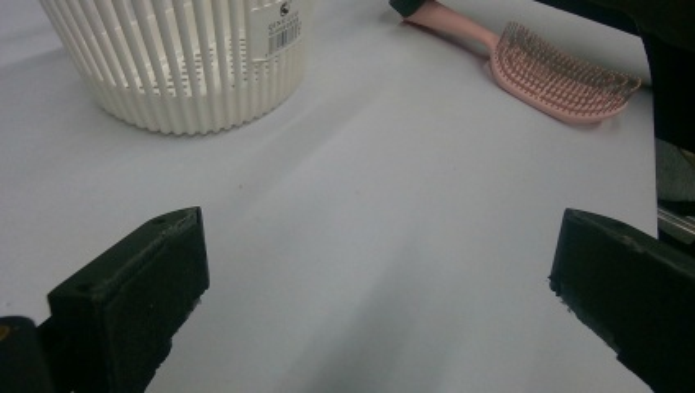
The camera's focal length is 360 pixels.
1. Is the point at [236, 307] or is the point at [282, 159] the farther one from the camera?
The point at [282, 159]
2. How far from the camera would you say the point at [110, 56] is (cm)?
~17.5 centimeters
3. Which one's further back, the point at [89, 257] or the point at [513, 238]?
The point at [513, 238]
